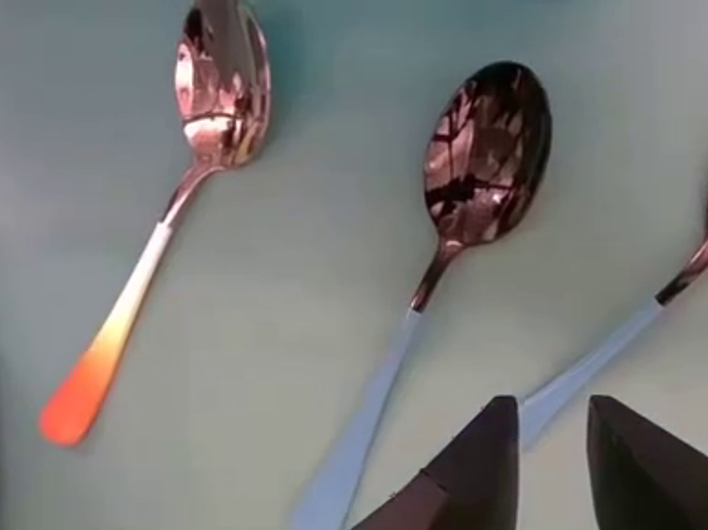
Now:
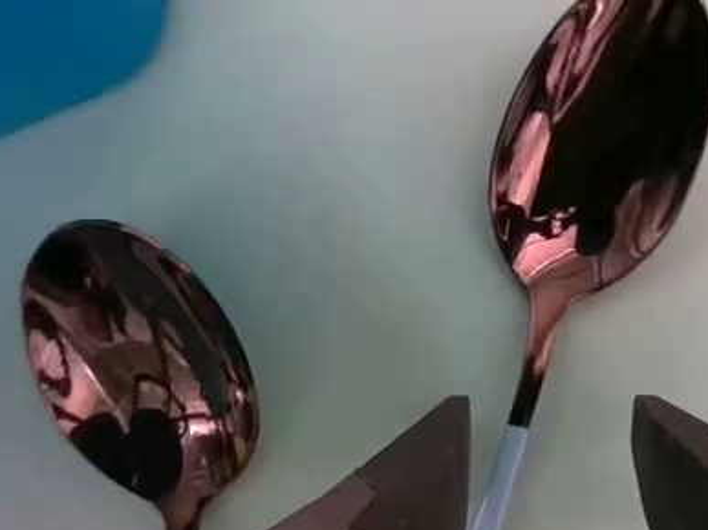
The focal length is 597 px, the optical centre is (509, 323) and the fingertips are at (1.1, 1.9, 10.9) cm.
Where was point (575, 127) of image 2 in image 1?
out of view
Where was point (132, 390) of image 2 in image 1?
[482, 158]
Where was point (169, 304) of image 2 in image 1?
[535, 123]
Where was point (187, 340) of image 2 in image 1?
[529, 145]
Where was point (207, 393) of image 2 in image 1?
[518, 176]
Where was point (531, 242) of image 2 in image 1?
out of view
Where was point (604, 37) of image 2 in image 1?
out of view
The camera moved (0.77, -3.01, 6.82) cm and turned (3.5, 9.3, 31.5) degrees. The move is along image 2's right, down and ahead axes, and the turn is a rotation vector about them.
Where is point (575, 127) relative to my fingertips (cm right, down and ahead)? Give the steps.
Same point in image 1: out of view, so can't triangulate
Depth by eye ≈ 9.6 cm
Right of the camera = (x - centre x) * depth / focal length = (575 - 509) * 9.6 / 597 = 1.1 cm
Down from the camera = (y - centre y) * depth / focal length = (127 - 323) * 9.6 / 597 = -3.2 cm
From the fingertips = (right, down, depth) - fingertips = (1.1, -3.2, 9.6) - (1.1, 1.9, 10.9) = (0.0, -5.1, -1.3) cm
Between the fingers? no
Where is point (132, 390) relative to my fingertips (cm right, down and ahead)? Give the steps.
Same point in image 1: (482, 158)
Lens distortion: small
Corrected for the turn = (482, 158) rotated by (-3.5, -9.3, -31.5) degrees = (314, 256)
Shift in x = 314 - 132 = 182 px
Pixels from centre = 314 - 509 = -195 px
Depth = (focal length * move right - pixels from centre * move ahead) / shift = (597 * 0.77 - (-195) * 6.82) / 182 = (459.69 - (-1329.9)) / 182 = 1789.59 / 182 = 9.8 cm
Right of the camera = (x - centre x) * depth / focal length = (132 - 509) * 9.8 / 597 = -6.2 cm
Down from the camera = (y - centre y) * depth / focal length = (390 - 323) * 9.8 / 597 = 1.1 cm
From the fingertips = (right, down, depth) - fingertips = (-6.2, 1.1, 9.8) - (1.1, 1.9, 10.9) = (-7.3, -0.8, -1.1) cm
Between the fingers? no
